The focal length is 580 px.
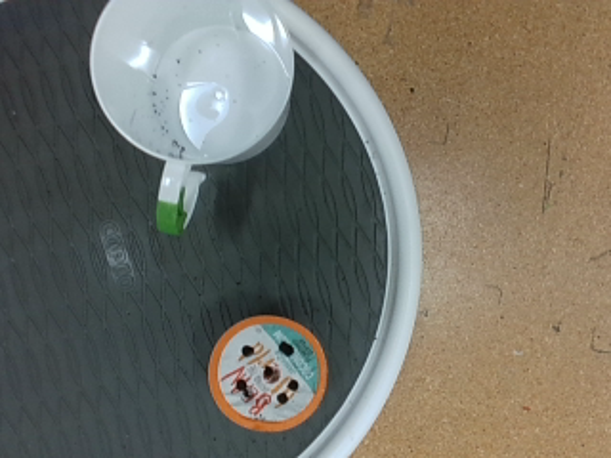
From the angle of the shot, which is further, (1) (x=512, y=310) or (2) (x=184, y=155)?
(1) (x=512, y=310)

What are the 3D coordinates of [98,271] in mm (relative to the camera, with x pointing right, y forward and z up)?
(-108, 293, -22)

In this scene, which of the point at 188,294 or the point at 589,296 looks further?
the point at 589,296

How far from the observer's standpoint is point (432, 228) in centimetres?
47.6

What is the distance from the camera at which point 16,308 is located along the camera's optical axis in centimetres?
29.2

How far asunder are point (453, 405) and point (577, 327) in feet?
0.396

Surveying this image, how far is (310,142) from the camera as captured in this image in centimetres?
29.4

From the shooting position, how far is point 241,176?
0.965 feet

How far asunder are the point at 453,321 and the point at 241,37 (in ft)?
0.990

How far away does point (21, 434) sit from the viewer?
29.4 cm

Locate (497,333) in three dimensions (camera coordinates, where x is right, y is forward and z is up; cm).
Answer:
(14.9, 48.1, -8.6)

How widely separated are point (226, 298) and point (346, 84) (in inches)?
4.80

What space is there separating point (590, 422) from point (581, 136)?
236 mm

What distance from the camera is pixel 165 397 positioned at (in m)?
0.296

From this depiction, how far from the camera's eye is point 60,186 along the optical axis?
11.48 inches

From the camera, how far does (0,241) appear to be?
0.291m

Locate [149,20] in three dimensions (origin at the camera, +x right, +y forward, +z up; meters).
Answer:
(-0.066, 0.236, 0.084)

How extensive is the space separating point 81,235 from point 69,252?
0.010 meters

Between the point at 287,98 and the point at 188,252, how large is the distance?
0.377 ft

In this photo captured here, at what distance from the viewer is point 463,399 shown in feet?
1.578

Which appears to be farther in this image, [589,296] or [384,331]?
[589,296]
